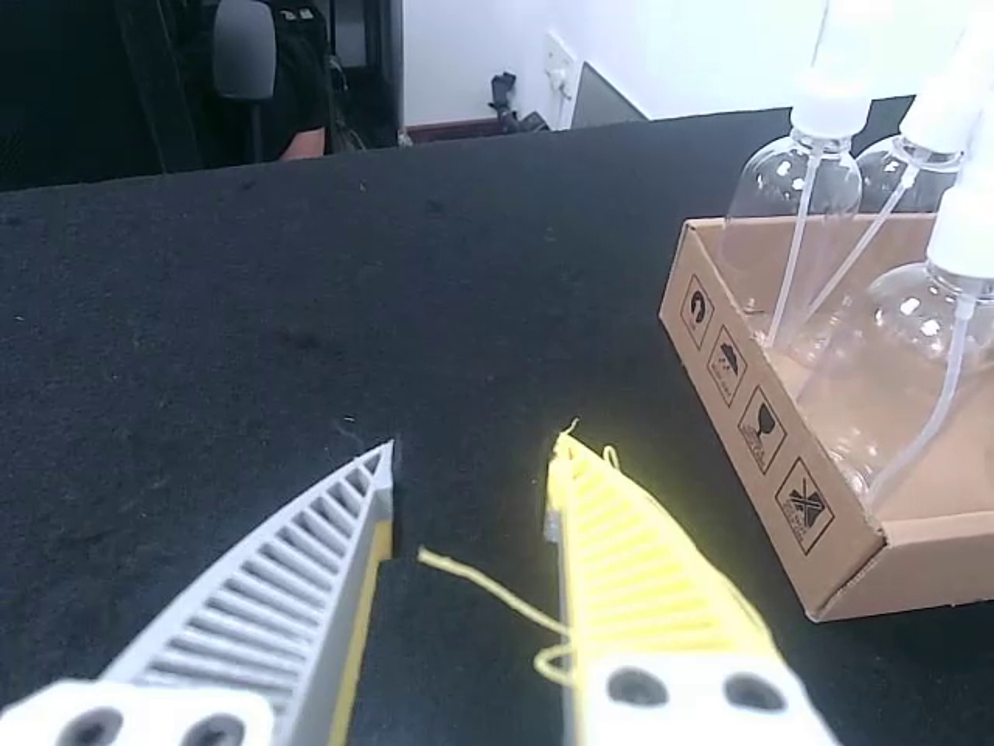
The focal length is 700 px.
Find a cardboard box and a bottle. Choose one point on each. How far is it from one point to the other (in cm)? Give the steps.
Cardboard box: pixel (920, 555), depth ≈ 18.1 cm
Bottle: pixel (802, 177), depth ≈ 22.2 cm
Gap across the image ≈ 10.8 cm
Depth gap = 22.2 - 18.1 = 4.1 cm
Straight-line distance = sqrt(gap across the image^2 + depth gap^2) = sqrt(10.8^2 + 4.1^2) = 11.6 cm
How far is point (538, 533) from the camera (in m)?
0.252
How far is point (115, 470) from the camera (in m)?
0.261
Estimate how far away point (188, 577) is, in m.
0.232
